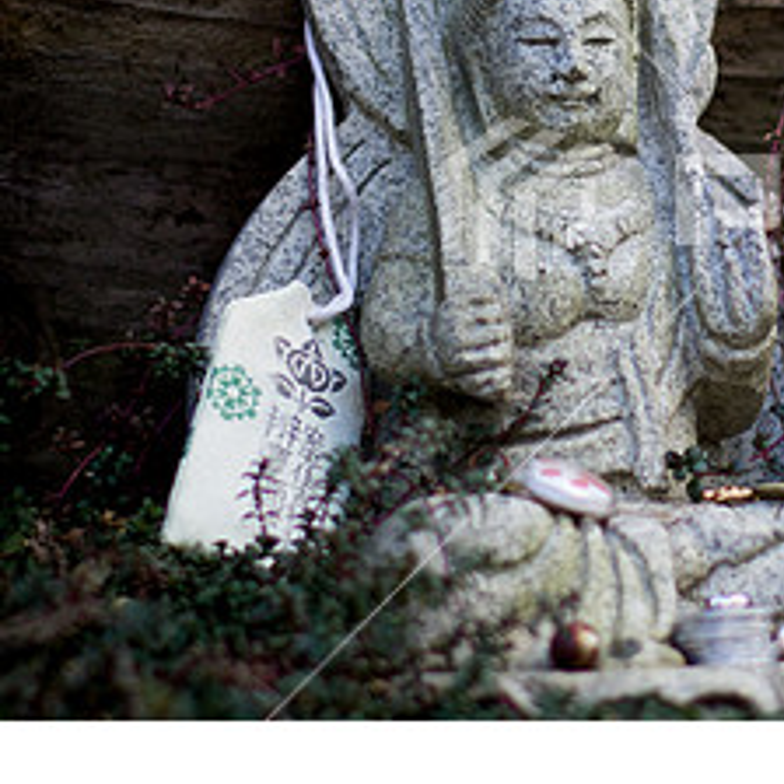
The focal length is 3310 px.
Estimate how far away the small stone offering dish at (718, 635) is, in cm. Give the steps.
Edges: (673, 630), (774, 630)
True size ≈ 2.9 cm
Apparent size = 774 - 673 = 101 px
Distance = focal length · true size / apparent size = 3310 · 2.9 / 101 = 95.0 cm
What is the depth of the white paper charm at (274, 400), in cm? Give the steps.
Edges: (298, 281), (225, 550)
True size ≈ 8.4 cm
Apparent size = √((298 - 225)² + (550 - 281)²) = 279 px
Distance = focal length · true size / apparent size = 3310 · 8.4 / 279 = 99.7 cm
